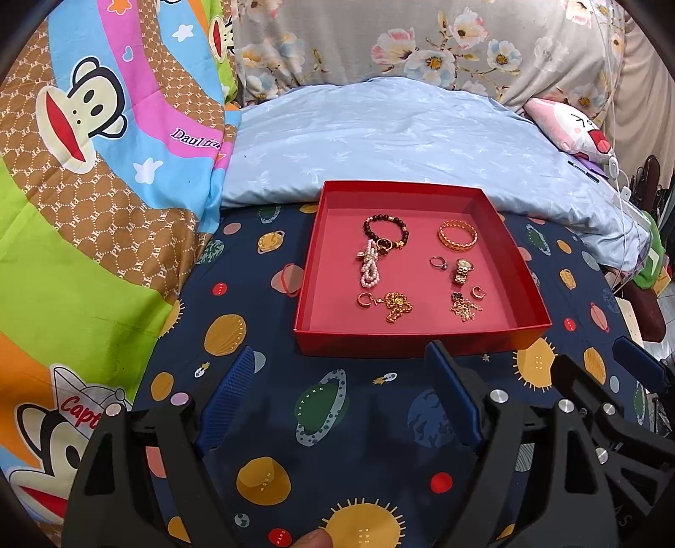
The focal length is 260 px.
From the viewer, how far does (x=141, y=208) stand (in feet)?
0.98

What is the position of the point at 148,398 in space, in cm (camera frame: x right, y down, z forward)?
(-20.2, 13.4, 19.9)

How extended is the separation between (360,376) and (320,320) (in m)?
0.07

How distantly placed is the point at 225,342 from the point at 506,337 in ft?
0.91

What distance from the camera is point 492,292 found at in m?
0.27

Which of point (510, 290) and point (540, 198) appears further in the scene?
point (540, 198)

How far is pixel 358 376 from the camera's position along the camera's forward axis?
0.717 ft

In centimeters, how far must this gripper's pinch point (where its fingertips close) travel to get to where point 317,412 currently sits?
10.9

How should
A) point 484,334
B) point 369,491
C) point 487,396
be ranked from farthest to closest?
point 484,334, point 369,491, point 487,396

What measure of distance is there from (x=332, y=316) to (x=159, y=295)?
0.712 feet

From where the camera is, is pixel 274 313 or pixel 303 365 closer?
pixel 303 365

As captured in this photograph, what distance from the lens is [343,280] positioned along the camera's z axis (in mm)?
294

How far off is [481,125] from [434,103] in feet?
0.69

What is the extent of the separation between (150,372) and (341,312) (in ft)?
0.76

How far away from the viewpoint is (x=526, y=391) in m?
0.19

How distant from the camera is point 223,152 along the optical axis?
43.9 centimetres

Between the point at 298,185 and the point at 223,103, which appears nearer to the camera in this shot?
the point at 298,185

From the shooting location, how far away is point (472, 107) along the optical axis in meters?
0.75

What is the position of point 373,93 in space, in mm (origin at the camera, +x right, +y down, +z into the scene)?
(136, -683, 803)

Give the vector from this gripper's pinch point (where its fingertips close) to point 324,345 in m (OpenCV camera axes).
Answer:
(-0.011, 0.026, 0.083)

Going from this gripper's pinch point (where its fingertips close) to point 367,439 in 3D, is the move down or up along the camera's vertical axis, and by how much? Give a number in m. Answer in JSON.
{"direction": "down", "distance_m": 0.101}

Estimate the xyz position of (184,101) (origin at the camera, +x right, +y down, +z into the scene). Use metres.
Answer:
(-0.348, -0.393, 0.416)

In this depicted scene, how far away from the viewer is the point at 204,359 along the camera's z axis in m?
0.23

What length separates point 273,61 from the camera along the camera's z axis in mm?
773

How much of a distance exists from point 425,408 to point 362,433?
5.8cm

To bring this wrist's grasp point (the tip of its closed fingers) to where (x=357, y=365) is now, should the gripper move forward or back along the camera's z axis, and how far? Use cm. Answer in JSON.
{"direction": "forward", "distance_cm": 9.5}

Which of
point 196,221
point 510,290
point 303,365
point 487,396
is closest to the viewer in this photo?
point 487,396
